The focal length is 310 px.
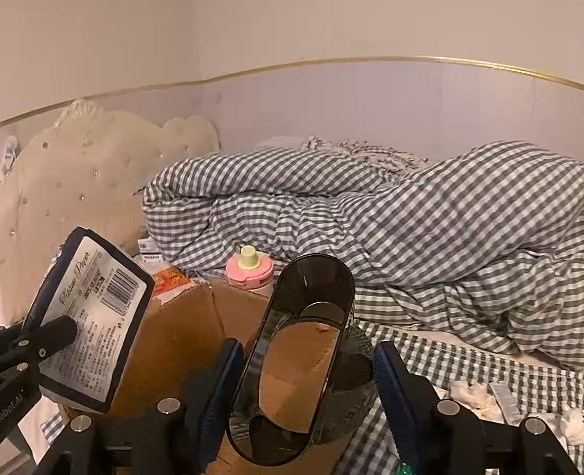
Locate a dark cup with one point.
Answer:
(303, 360)

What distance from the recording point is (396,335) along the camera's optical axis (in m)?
0.512

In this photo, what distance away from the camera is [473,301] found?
1.525 ft

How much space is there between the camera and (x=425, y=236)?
465 millimetres

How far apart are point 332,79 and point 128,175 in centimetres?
104.1

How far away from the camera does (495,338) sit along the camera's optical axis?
43.6 centimetres

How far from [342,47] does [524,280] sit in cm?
126.9

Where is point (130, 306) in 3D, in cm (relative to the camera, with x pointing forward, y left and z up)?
(20.4, 11.9, -4.8)

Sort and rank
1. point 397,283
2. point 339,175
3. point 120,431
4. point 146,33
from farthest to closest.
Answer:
point 146,33 → point 339,175 → point 397,283 → point 120,431

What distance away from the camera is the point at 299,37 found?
4.290 feet

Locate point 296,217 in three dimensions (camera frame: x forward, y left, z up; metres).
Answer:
(0.618, -0.009, 0.039)

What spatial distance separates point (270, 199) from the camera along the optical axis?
2.179 feet

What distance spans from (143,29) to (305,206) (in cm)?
153.1

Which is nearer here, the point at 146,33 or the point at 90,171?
the point at 90,171

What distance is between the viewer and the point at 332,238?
554 mm

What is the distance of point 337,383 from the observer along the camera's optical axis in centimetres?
11.2

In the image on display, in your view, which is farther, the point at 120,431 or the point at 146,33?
the point at 146,33

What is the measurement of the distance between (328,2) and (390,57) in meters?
0.421
